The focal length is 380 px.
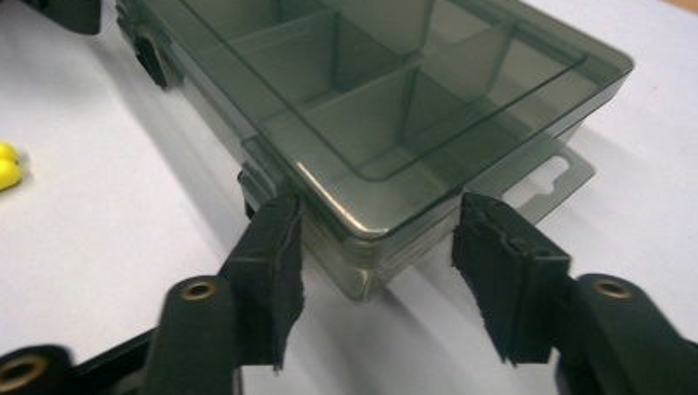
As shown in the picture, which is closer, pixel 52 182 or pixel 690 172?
pixel 52 182

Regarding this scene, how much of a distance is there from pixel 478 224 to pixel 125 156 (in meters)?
0.148

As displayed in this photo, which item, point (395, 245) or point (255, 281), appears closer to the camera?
point (255, 281)

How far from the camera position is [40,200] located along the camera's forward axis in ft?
0.473

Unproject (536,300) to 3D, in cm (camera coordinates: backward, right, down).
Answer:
(-6.9, 3.5, 1.9)

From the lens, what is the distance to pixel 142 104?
181mm

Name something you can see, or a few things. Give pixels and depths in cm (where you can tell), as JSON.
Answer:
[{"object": "latch", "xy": [255, 175], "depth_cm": 11.1}, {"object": "box", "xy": [371, 120]}]

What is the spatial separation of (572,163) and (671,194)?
0.078m

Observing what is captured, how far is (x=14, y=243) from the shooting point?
0.435 ft

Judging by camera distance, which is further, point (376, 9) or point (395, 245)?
point (376, 9)

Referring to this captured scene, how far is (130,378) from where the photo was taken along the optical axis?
0.199ft

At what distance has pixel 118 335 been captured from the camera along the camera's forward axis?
0.115 m

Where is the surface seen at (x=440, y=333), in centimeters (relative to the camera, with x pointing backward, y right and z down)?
(-12.1, 3.0, 4.4)

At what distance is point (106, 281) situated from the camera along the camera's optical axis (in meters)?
0.126

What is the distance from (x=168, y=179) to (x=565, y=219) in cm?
16.2

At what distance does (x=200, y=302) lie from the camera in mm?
61

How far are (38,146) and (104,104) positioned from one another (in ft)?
0.110

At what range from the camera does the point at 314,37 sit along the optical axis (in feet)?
0.524
